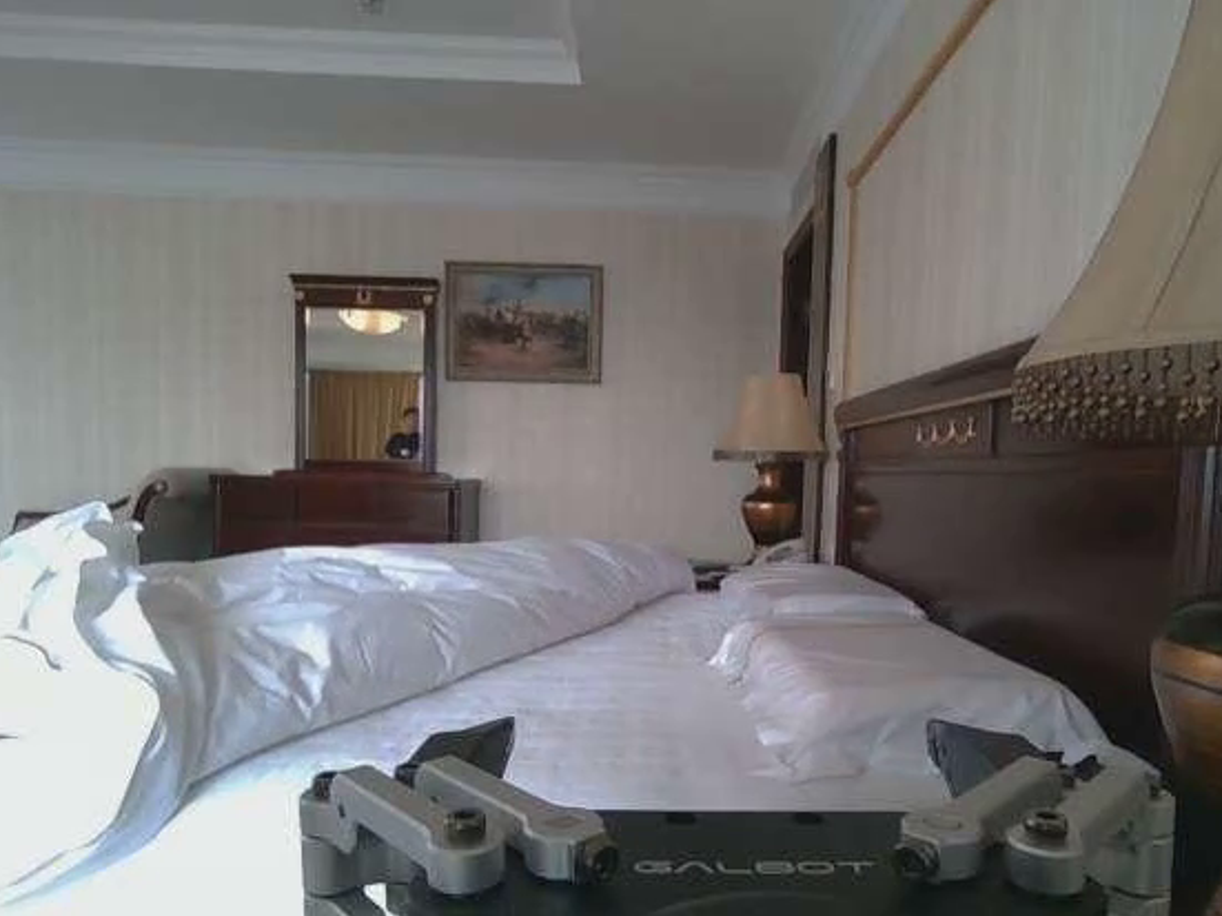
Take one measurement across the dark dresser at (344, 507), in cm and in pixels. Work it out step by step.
Real size: about 117.6 cm
Opposite edges: (216, 514), (477, 500)
Size in pixels = sqrt((477 - 216)^2 + (514 - 500)^2) = 261 px
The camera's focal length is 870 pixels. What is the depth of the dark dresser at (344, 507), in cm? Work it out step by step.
Depth = focal length * real size / size in pixels = 870 * 117.6 / 261 = 392.0 cm
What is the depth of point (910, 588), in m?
2.097
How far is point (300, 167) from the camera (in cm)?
430.3
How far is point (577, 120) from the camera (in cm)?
379.6
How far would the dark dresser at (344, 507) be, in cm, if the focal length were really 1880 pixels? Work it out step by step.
Depth = focal length * real size / size in pixels = 1880 * 117.6 / 261 = 847.1 cm
